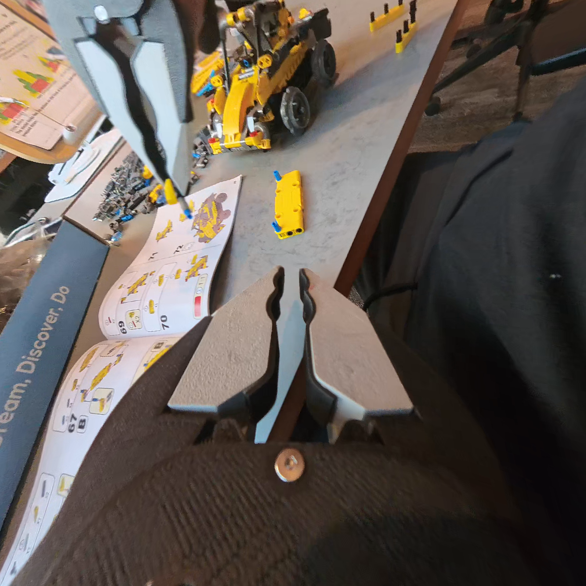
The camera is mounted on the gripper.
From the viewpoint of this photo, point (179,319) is 20.0 centimeters away.
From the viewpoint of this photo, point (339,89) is 27.7 centimeters away.
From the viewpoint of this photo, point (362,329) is 8.9 centimeters away.
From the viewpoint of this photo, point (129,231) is 32.9 centimeters away.
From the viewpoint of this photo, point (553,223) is 11.1 centimeters away.
